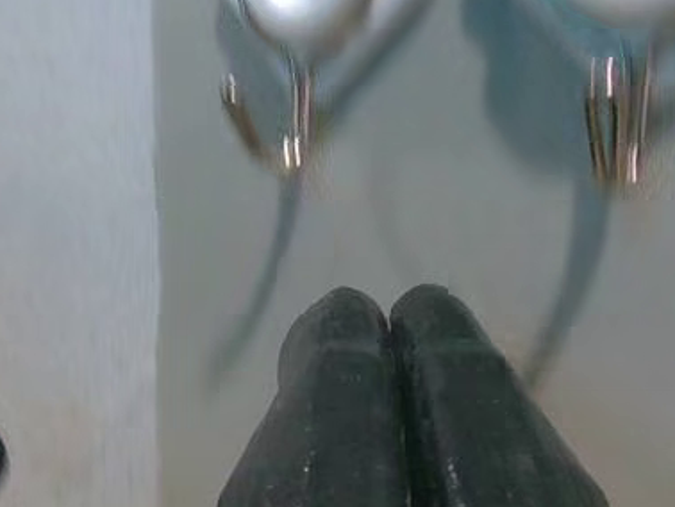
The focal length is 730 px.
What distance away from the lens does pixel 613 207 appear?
10.0cm

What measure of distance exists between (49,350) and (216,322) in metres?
0.057

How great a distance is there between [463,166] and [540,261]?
1.9 cm

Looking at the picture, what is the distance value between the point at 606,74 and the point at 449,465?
5.9 centimetres

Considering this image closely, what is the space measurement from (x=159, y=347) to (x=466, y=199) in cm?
8.3

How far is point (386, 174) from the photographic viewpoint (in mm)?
123

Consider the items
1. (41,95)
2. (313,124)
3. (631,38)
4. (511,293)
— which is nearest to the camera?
(631,38)

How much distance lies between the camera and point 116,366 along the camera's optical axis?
169 mm

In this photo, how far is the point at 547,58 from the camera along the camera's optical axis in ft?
0.339

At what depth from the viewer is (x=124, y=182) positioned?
159 mm

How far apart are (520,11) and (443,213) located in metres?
0.032

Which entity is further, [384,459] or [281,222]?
[281,222]

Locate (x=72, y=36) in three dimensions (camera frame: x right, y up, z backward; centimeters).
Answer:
(-6.0, 4.9, -16.3)

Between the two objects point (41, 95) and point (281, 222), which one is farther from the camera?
point (41, 95)

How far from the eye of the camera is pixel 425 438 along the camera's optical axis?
0.064m

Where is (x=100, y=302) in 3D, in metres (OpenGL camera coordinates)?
(-0.056, -0.012, -0.169)

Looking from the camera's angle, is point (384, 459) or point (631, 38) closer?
point (384, 459)

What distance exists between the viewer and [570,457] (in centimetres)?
6.7

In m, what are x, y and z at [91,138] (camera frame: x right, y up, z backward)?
(-0.055, 0.026, -0.163)

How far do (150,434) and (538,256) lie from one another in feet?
0.333

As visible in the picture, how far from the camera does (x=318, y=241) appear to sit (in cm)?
13.4

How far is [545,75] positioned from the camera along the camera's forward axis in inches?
4.10

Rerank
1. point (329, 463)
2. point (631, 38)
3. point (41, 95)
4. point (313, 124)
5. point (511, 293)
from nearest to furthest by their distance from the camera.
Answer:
1. point (329, 463)
2. point (631, 38)
3. point (511, 293)
4. point (313, 124)
5. point (41, 95)
